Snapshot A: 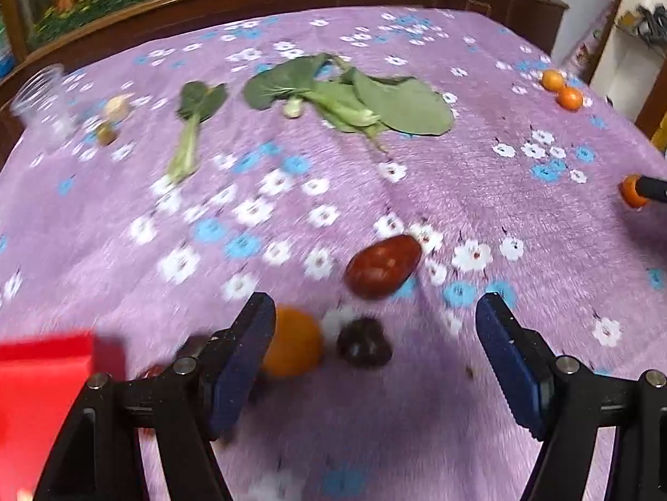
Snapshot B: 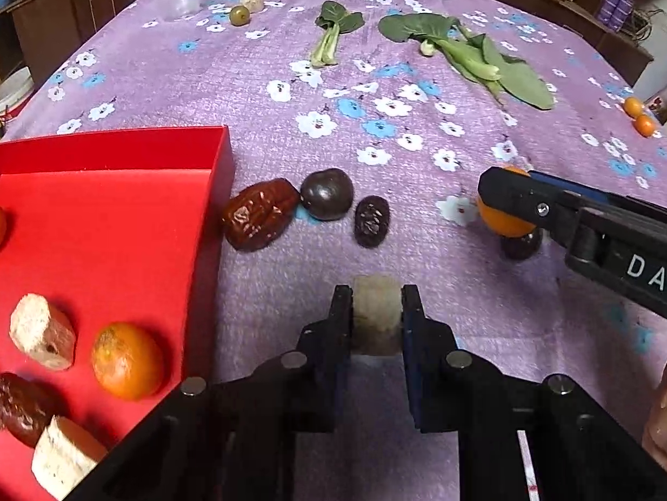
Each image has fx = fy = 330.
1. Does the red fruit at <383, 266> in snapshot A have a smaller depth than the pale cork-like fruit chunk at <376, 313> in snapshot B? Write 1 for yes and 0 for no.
0
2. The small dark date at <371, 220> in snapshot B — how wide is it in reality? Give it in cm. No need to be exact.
2 centimeters.
